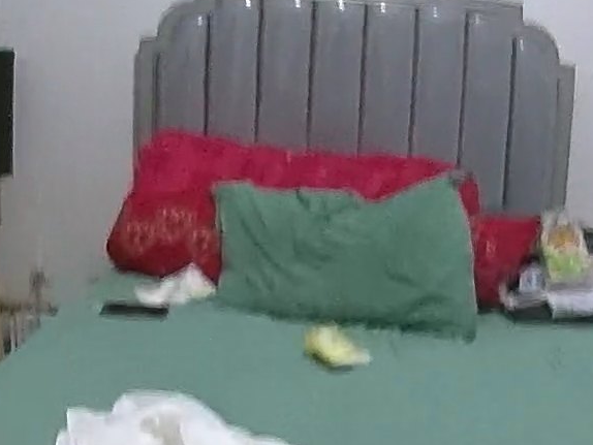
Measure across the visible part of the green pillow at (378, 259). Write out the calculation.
True span ≈ 58.9 cm
Endpoints: (223, 264), (472, 257)
Span in pixels = √((472 − 223)² + (264 − 257)²) = 249 px
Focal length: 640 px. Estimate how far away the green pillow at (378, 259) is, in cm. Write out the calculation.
Depth = focal length × true span ÷ span in pixels = 640 × 58.9 ÷ 249 = 151.4 cm
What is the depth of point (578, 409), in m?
1.008
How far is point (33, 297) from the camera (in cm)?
211.6
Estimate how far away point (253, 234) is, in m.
1.525
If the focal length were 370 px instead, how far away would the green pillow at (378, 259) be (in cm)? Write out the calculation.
Depth = focal length × true span ÷ span in pixels = 370 × 58.9 ÷ 249 = 87.5 cm
